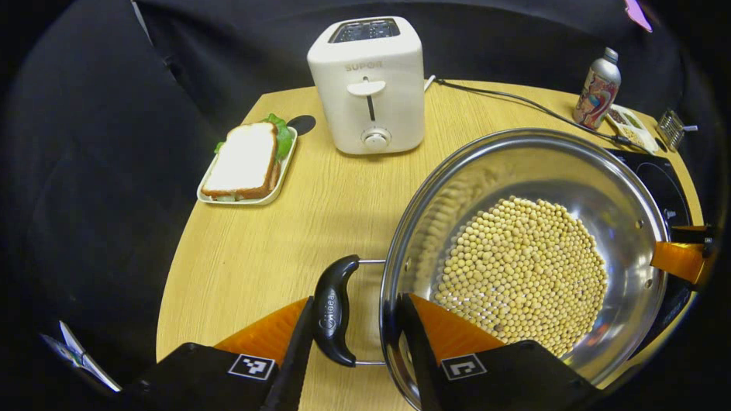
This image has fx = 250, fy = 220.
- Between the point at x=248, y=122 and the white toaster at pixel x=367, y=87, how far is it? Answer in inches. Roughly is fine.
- They're about 10in apart.
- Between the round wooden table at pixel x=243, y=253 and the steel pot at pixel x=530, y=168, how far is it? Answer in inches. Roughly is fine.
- They're about 11in apart.
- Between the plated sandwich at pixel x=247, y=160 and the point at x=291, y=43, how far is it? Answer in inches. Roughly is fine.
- They're about 16in apart.
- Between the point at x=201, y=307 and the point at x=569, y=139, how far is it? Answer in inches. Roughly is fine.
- They're about 15in apart.
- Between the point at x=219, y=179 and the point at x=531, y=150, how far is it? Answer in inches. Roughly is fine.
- They're about 12in apart.
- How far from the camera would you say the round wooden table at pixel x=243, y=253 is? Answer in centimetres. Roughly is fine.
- The camera is 22cm from the round wooden table at pixel x=243, y=253.
